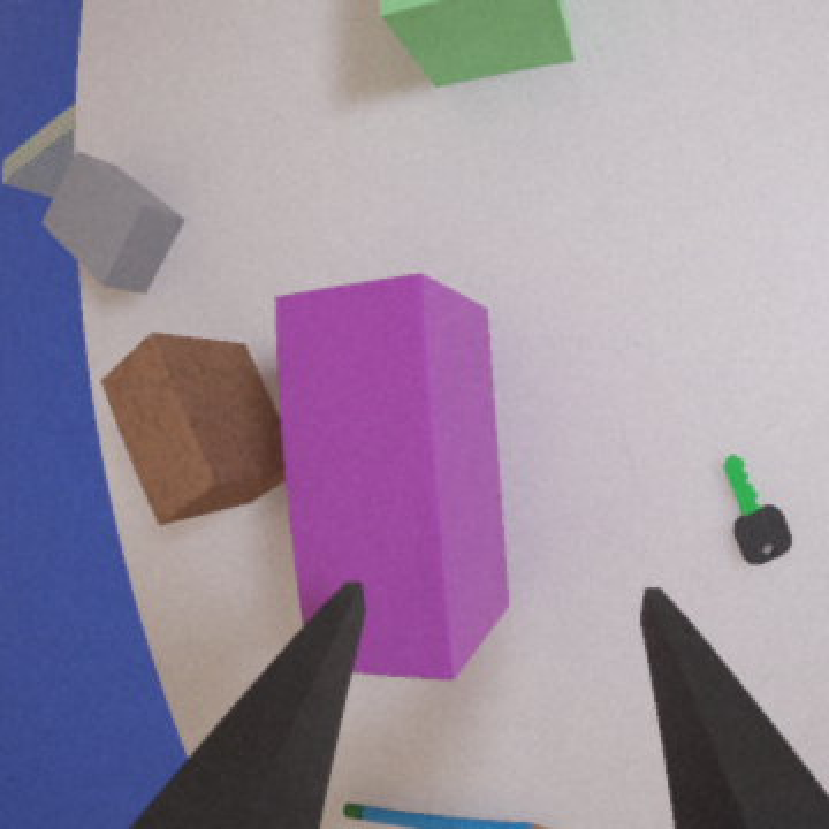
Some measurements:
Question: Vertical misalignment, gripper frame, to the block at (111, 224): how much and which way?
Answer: Up 7.9 cm.

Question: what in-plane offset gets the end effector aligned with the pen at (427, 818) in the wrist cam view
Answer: Left 3.3 cm, down 16.4 cm.

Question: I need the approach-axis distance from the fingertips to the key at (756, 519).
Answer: Roughly 7.2 cm.

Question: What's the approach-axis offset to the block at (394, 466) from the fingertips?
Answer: Roughly 3.9 cm.

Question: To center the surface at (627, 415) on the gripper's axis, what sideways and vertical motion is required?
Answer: Right 4.3 cm, up 0.6 cm.

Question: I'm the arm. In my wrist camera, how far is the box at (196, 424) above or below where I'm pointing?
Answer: Up 1.1 cm.

